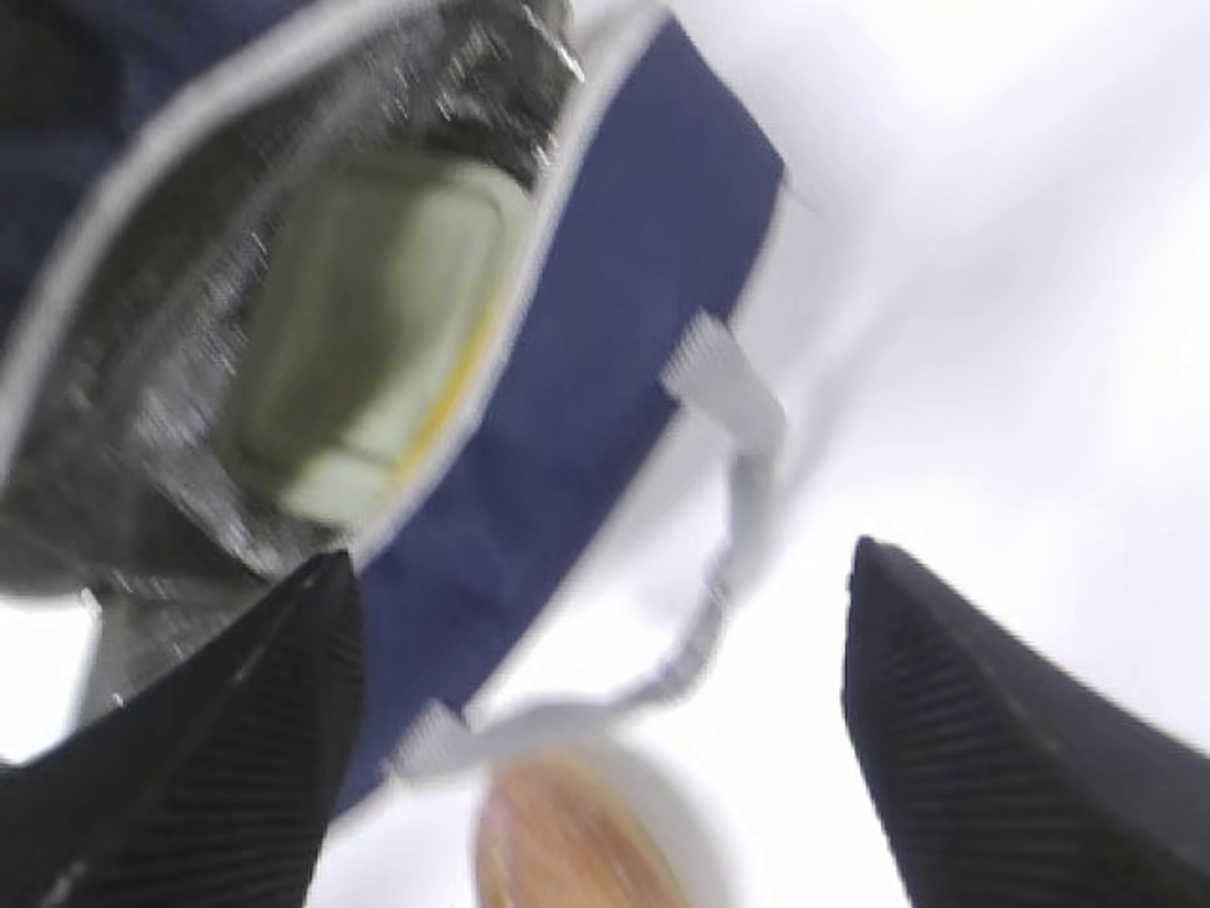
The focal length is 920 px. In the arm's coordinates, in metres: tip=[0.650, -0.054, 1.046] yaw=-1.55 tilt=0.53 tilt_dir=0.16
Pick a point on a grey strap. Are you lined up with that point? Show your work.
Grey strap: at (426, 751)
Where the gripper would land: (642, 541)
Error right in the image ~ -0.042 m
Error up in the image ~ -0.036 m
Image right, in the arm's axes = (cos(yaw), sin(yaw)) = (cos(-1.55), sin(-1.55)) = (0.021, -1.000)
Image up, in the arm's axes = (-sin(yaw), cos(yaw)) = (1.000, 0.021)
Move = error right * image right + error up * image up = -0.042 * (0.021, -1.000) + (-0.036) * (1.000, 0.021) = (-0.037, 0.041) m
New position = tip + move = (0.650, -0.054) + (-0.037, 0.041) = (0.613, -0.013) m
Distance to move = sqrt((-0.037)**2 + 0.041**2) = 0.055 m
Lined up (within 0.02 m)? 0.055 >= 0.02, so no
